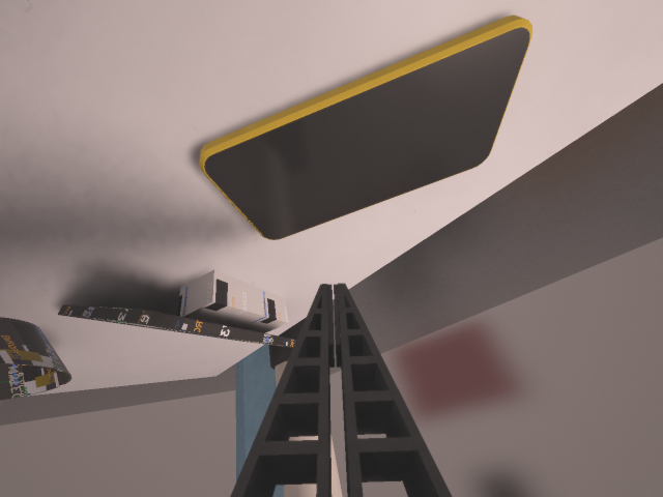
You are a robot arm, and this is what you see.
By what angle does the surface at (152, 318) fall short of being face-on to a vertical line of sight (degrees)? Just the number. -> 67
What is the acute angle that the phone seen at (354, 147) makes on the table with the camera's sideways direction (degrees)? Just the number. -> 15
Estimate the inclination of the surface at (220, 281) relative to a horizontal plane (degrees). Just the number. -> 90
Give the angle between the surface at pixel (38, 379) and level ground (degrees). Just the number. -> 54
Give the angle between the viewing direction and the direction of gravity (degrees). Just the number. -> 57
